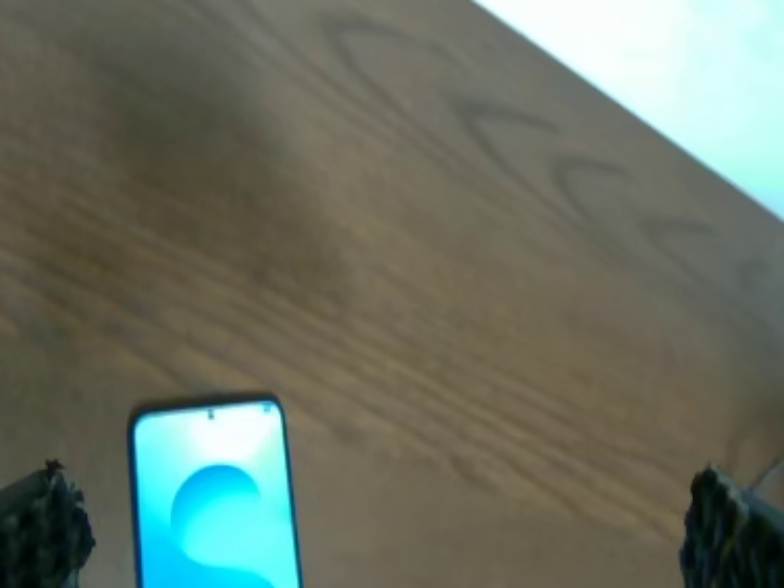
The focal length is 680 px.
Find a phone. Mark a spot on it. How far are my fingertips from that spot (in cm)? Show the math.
Where the fingertips would meet: at (385, 518), depth ≈ 9.5 cm
Phone: at (208, 445), depth ≈ 32.0 cm
Forward = object depth − fingertip depth = 32.0 − 9.5 = 22.5 cm
Right of the fingertips ≈ -8.6 cm
Down from the fingertips ≈ 4.5 cm
Total distance = √(forward² + right² + down²) = √(22.5² + (-8.6)² + 4.5²) = 24.5 cm
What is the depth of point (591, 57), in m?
0.55
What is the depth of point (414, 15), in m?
0.48
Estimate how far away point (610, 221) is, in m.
0.54
